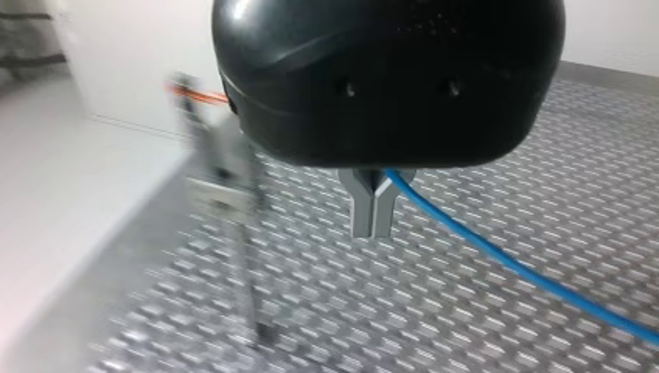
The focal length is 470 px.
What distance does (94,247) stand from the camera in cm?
123.3

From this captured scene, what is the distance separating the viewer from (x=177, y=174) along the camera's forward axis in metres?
0.41

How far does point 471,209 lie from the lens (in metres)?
0.40

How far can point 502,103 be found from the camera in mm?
83

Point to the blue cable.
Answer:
(515, 264)

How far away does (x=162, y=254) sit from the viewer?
342mm

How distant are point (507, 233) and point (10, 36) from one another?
6.508 feet

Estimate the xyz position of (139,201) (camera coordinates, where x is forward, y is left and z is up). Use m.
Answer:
(1.366, 0.560, -0.013)

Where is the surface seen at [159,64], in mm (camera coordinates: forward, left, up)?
(1422, 522, 397)

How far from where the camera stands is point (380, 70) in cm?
7.6

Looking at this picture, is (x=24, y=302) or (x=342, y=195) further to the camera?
(x=24, y=302)

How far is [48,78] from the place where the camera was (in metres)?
1.86

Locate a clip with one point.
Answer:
[235,204]

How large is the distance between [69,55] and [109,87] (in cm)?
15.2

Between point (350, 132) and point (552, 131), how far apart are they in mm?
468

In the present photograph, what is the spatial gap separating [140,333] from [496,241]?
0.26 m

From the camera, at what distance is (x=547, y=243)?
0.37 meters

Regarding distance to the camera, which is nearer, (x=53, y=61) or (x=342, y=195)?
(x=342, y=195)

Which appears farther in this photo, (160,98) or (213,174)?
(160,98)
